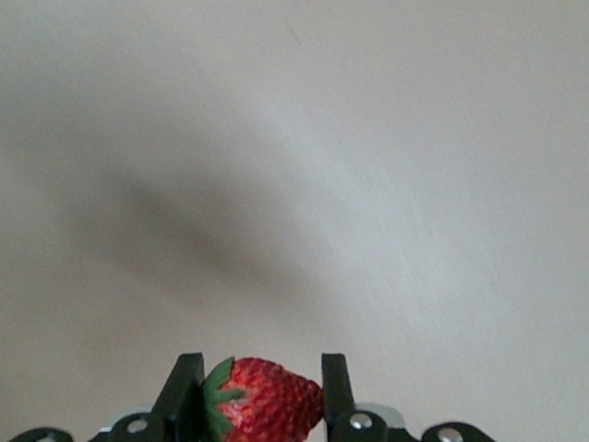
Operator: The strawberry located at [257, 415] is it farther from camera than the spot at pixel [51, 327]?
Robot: No
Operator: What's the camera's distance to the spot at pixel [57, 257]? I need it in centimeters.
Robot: 25.7 cm
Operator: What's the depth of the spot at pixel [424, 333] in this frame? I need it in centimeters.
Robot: 26.5 cm
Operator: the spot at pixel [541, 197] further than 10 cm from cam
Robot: Yes
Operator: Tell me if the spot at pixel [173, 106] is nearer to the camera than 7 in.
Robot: No
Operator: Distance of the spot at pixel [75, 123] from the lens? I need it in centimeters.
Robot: 25.3 cm
